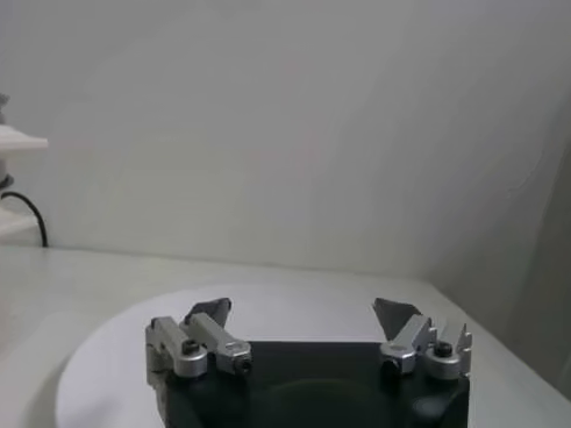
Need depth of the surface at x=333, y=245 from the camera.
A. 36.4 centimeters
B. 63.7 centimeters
B
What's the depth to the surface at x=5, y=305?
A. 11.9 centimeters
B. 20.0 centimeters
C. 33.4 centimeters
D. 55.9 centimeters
C
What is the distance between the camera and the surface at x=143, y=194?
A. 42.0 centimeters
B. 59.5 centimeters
B
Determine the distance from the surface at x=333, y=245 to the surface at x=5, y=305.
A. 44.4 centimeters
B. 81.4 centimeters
A
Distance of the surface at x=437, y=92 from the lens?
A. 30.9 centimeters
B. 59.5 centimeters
B
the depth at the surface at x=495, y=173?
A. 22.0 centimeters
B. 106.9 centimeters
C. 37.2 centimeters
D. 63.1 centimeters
D
